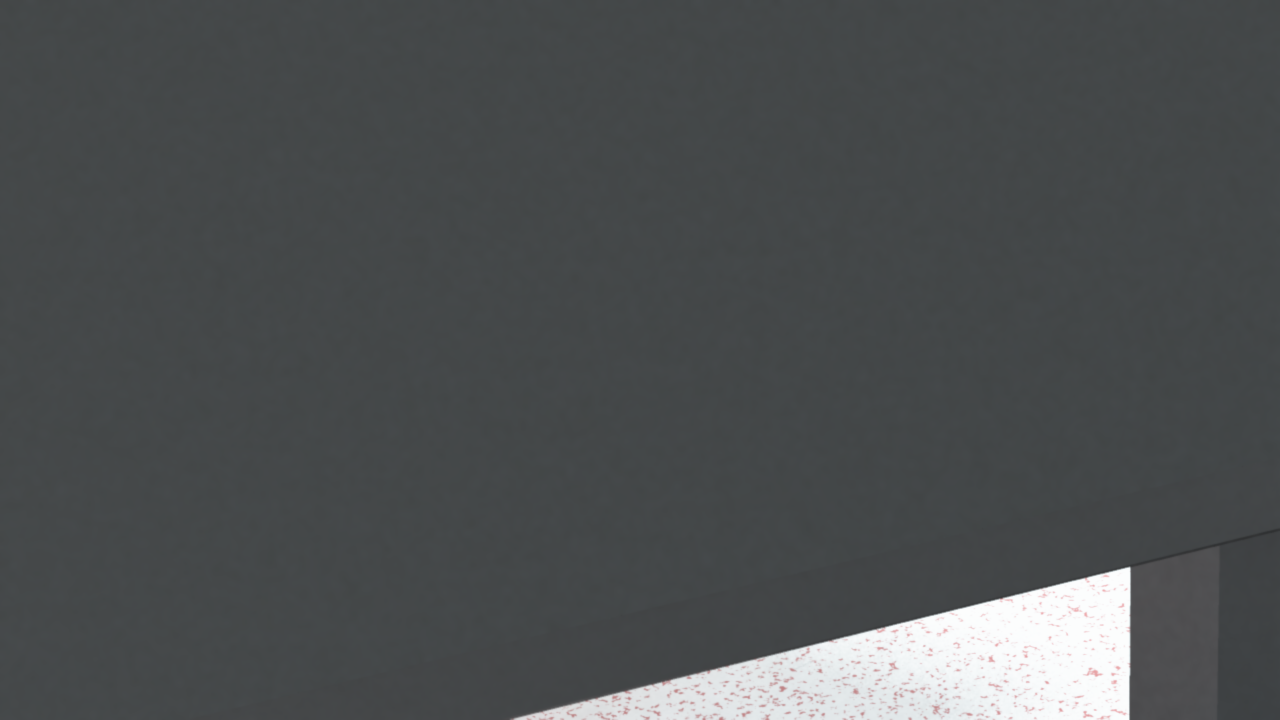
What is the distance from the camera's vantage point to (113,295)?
642 millimetres

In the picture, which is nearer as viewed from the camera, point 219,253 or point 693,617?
point 219,253

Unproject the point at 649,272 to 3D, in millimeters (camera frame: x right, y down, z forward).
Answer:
(1, -11, 672)

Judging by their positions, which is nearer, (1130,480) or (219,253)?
(219,253)

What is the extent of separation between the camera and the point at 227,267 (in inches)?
25.45

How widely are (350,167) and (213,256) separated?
0.020 m

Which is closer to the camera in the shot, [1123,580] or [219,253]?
[219,253]

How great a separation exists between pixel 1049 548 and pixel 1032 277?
0.132 feet

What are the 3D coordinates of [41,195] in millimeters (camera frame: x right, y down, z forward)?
(-70, -19, 633)

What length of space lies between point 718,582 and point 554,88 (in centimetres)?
7.5

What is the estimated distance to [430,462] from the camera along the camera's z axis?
669 mm

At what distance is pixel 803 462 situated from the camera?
2.271 feet

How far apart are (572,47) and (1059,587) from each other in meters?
0.299

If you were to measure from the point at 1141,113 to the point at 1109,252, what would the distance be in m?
0.019

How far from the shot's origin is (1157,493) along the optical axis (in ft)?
2.358

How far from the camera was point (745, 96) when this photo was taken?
668 mm

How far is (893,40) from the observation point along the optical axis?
0.674 metres

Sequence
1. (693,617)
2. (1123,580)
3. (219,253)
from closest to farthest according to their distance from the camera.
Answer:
(219,253) → (693,617) → (1123,580)

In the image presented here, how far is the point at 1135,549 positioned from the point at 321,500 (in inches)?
4.71

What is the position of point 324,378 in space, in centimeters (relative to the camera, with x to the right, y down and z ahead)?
(-3.8, 0.2, 65.8)

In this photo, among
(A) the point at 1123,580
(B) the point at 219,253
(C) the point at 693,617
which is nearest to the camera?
(B) the point at 219,253

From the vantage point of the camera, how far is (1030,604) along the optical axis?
92.7 cm

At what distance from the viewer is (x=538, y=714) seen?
2.944 ft
